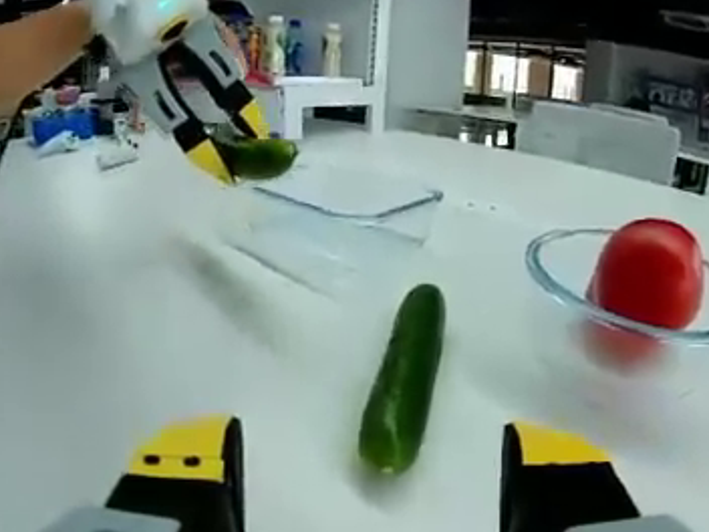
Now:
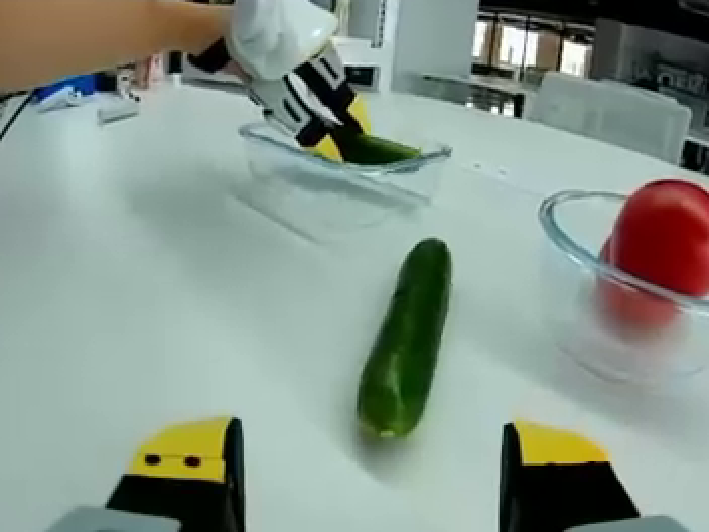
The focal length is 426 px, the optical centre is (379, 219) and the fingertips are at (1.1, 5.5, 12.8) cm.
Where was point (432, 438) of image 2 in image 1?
[429, 471]
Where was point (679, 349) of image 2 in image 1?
[668, 375]
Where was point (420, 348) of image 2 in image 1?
[416, 390]
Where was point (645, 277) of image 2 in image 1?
[627, 314]
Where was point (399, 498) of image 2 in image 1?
[399, 528]
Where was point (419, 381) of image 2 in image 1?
[416, 420]
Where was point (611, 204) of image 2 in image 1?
[596, 240]
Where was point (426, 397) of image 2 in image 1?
[422, 434]
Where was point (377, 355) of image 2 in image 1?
[376, 398]
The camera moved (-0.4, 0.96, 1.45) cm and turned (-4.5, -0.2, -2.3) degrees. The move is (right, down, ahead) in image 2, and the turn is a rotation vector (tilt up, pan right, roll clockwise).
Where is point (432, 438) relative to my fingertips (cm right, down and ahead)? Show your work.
In image 1: (429, 471)
Lens distortion: large, but it mostly cancels out here
With the camera's turn undone = (429, 471) rotated by (4.5, 0.2, 2.3) degrees = (419, 430)
Shift in x = 419 - 432 = -13 px
Pixels from centre = 419 - 379 = 40 px
Depth = (focal length * move right - pixels from centre * move ahead) / shift = (426 * (-0.4) - 40 * 1.45) / (-13) = (-170.4 - 58) / (-13) = -228.4 / (-13) = 17.6 cm
Right of the camera ~ 2.4 cm
Down from the camera ~ 10.1 cm
Offset = (right, down, depth) - fingertips = (2.4, 10.1, 17.6) - (1.1, 5.5, 12.8) = (1.3, 4.6, 4.8) cm
Between the fingers? no
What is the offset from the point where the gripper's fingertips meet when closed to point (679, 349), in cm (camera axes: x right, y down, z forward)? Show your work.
In image 1: (668, 375)
Lens distortion: too large to triangulate
Estimated depth ~ 21.2 cm
Right of the camera ~ 19.1 cm
Down from the camera ~ 8.3 cm
Offset = (right, down, depth) - fingertips = (19.1, 8.3, 21.2) - (1.1, 5.5, 12.8) = (18.0, 2.8, 8.4) cm
Between the fingers? no
